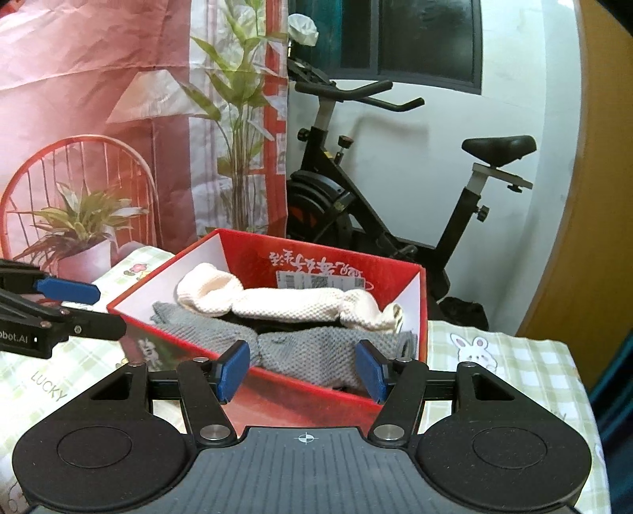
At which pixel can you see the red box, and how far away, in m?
[277, 395], 0.208 m

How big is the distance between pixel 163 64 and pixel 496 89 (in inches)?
43.66

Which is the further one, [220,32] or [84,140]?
[220,32]

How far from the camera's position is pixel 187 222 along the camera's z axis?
2.489 ft

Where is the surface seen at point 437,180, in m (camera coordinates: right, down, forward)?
(0.544, -0.389, 1.062)

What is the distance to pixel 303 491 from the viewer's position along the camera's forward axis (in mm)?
41

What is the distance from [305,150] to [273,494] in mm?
1189

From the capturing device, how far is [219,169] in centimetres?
78.1

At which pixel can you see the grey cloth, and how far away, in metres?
[316, 351], 0.251 metres

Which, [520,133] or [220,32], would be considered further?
[520,133]

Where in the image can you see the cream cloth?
(285, 302)

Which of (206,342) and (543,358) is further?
(543,358)

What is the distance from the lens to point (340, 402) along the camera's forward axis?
188 mm

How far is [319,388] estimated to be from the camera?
0.627 ft

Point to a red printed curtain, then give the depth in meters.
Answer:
[99,119], 0.442 meters

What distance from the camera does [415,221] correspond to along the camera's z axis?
1.19 metres

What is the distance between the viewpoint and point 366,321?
26.7 cm

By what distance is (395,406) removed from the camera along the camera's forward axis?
0.07m

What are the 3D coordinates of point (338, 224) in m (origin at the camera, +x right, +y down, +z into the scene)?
(0.132, -0.193, 1.084)

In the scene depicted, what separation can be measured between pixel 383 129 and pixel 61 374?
4.277 ft

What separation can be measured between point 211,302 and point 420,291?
0.785 ft
